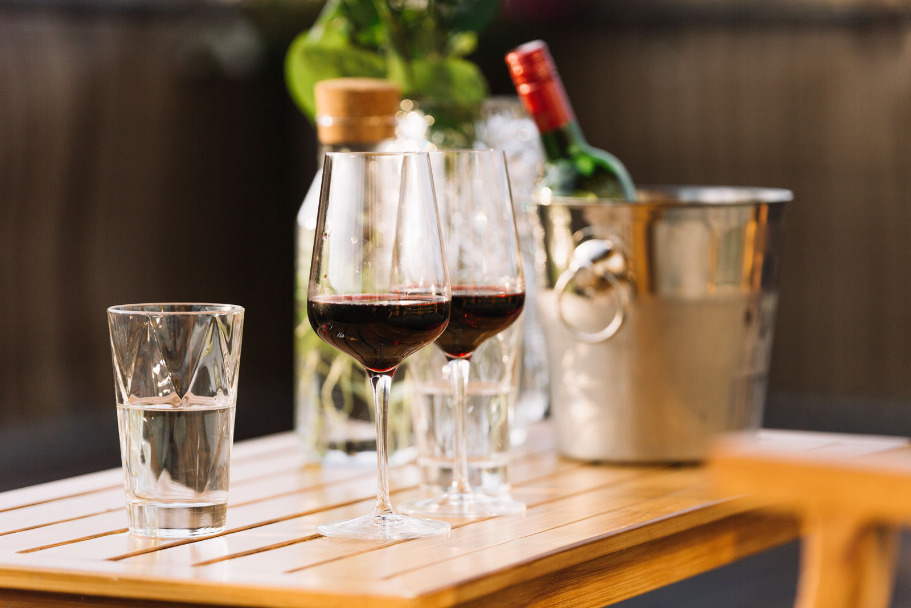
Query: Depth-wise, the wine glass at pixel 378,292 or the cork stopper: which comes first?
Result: The wine glass
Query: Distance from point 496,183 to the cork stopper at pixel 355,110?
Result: 17 cm
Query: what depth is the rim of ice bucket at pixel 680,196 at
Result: 150 cm
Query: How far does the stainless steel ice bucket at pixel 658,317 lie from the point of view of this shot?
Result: 133 cm
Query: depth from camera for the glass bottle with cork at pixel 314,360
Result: 138 cm
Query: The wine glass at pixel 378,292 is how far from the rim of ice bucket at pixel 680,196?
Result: 46 cm
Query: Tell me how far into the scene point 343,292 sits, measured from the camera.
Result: 112 cm
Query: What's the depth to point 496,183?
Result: 122 cm
